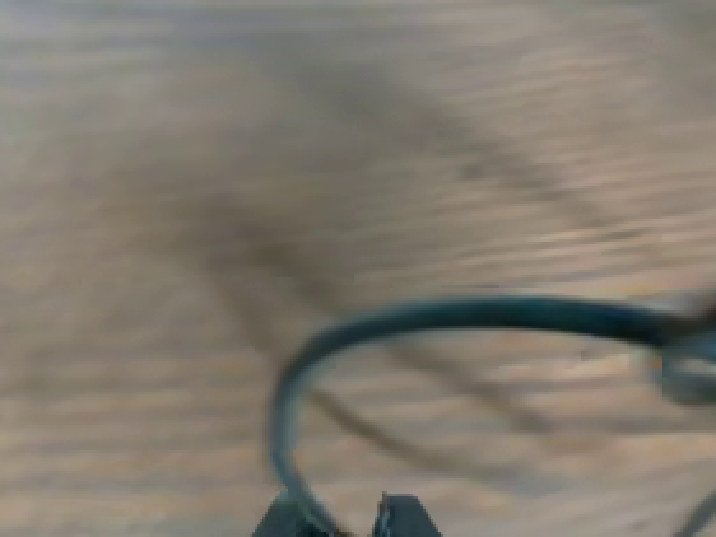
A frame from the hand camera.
(1) I want to know how far the surface at (296, 202) is from the surface at (169, 189). I need it in cm. No need to be exact. Number only.
Solution: 5
(2) I need to know if the surface at (169, 189) is closer than 50 centimetres to the camera. (Y/N)
Solution: Y
(3) What's the depth to the surface at (131, 39), in cm? No need to be exact. Number only.
Solution: 33
